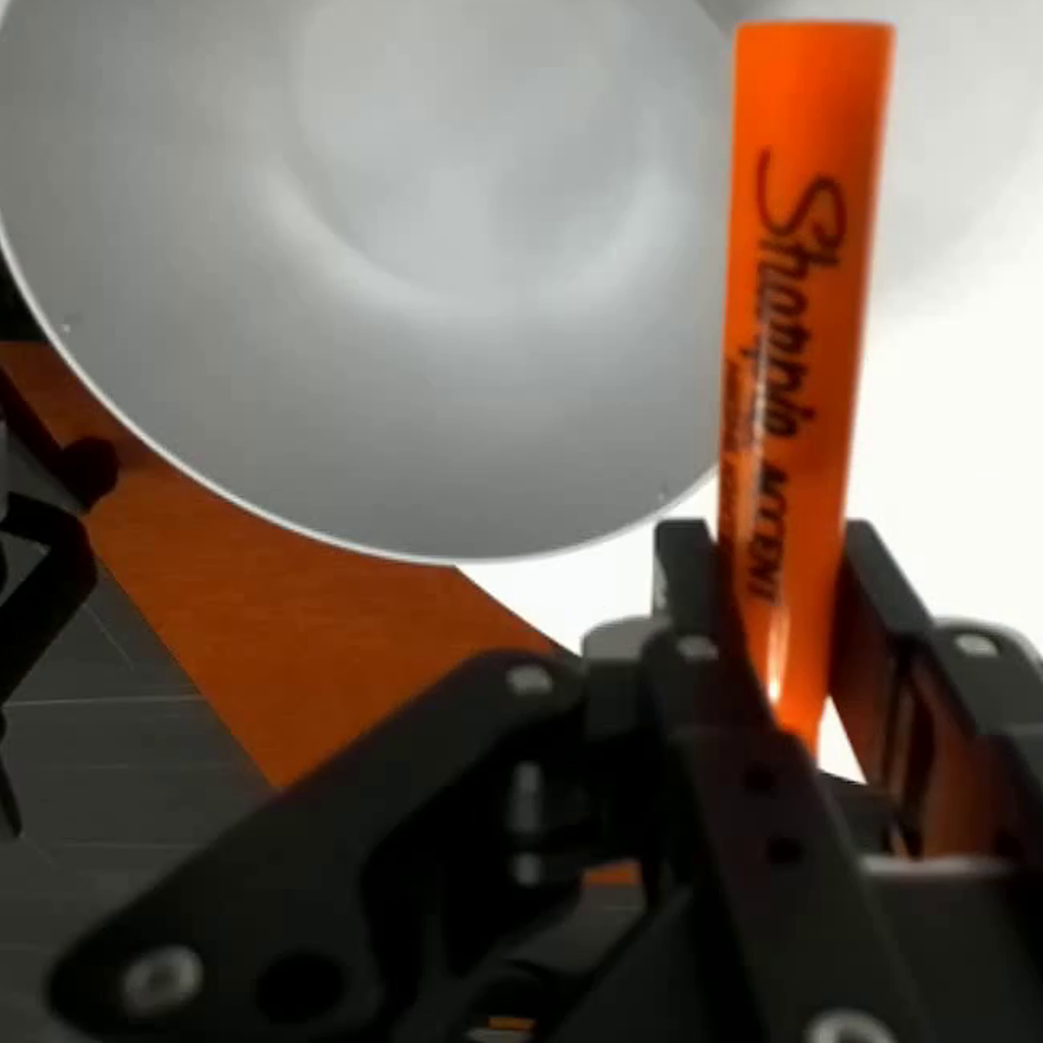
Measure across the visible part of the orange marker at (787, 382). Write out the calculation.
True span ≈ 1.6 cm
Endpoints: (724, 377), (855, 389)
Apparent span = √((855 - 724)² + (389 - 377)²) = 132 px
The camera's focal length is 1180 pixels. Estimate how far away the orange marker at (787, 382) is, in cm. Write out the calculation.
Distance from the camera = focal length · true span / apparent span = 1180 · 1.6 / 132 = 14.3 cm
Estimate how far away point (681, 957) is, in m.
0.086
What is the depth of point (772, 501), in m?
0.151
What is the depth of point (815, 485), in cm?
15.0
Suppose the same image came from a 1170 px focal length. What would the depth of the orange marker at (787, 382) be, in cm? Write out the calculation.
Distance from the camera = focal length · true span / apparent span = 1170 · 1.6 / 132 = 14.2 cm
